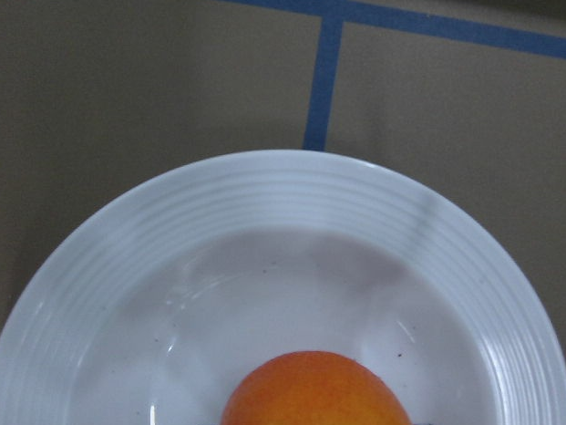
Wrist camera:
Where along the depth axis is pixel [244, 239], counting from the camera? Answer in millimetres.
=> 165 mm.
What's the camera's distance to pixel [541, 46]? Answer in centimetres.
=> About 19.3 cm from the camera.
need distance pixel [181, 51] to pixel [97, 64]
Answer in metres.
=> About 0.036 m.
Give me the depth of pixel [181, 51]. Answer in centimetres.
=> Its depth is about 18.6 cm.
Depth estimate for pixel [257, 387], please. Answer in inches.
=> Estimated at 5.6 in.
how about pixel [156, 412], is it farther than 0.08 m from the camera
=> Yes.
